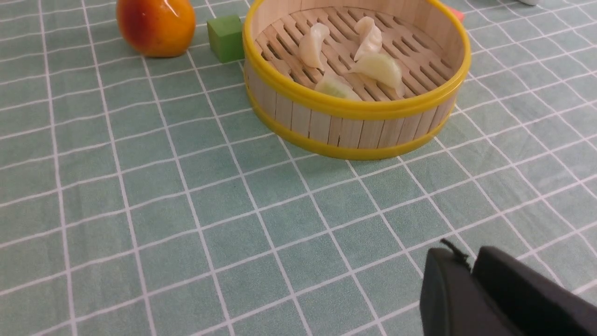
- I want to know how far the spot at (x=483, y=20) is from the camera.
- roughly 59.2 cm
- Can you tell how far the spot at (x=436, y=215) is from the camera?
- roughly 36.2 cm
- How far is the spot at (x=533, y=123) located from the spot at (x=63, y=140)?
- roughly 46.8 cm
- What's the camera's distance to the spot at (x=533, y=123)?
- roughly 45.1 cm
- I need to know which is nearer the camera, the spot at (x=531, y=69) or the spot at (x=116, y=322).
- the spot at (x=116, y=322)
